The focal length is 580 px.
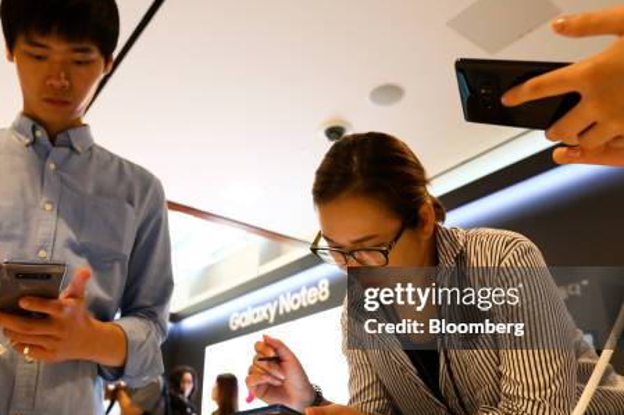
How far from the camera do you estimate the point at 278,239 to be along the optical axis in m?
5.87

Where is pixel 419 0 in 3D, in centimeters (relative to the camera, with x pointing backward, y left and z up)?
(-297, -54, 104)

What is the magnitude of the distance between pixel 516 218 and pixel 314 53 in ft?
6.97

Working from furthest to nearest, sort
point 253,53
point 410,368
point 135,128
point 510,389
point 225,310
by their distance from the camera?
point 225,310 → point 135,128 → point 253,53 → point 410,368 → point 510,389

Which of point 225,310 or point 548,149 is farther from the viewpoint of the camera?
point 225,310

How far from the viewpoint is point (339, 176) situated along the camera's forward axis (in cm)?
151

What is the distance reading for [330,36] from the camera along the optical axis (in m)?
3.18

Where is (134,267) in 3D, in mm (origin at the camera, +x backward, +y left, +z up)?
(-1354, 427, -143)

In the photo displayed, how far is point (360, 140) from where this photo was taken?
1.57 m

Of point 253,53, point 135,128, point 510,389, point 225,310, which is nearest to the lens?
point 510,389

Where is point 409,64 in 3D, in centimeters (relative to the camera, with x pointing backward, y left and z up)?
(-343, -56, 84)

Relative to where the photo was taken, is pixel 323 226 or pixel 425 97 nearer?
pixel 323 226

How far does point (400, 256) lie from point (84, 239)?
78cm

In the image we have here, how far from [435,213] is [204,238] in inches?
239

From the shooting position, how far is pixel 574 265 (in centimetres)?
403

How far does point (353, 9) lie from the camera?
118 inches

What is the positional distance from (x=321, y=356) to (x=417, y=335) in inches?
178

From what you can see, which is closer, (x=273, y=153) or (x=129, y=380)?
(x=129, y=380)

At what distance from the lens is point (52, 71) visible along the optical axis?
1222 millimetres

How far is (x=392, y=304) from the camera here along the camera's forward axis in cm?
155

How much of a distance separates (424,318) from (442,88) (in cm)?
244

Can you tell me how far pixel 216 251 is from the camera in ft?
25.5

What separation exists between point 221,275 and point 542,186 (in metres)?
4.62
